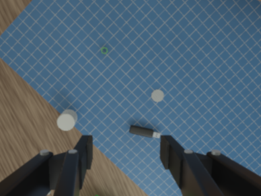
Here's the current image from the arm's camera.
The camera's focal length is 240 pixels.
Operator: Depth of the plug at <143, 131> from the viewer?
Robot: 38.0 cm
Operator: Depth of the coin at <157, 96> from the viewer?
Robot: 38.3 cm
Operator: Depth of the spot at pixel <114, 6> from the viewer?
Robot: 35.8 cm
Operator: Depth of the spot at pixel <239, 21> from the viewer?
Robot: 37.6 cm
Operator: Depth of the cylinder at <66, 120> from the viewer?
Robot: 34.8 cm
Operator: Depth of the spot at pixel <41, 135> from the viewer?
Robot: 38.2 cm
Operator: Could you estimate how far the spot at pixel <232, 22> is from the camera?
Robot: 37.5 cm
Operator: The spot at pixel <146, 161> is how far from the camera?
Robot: 40.3 cm
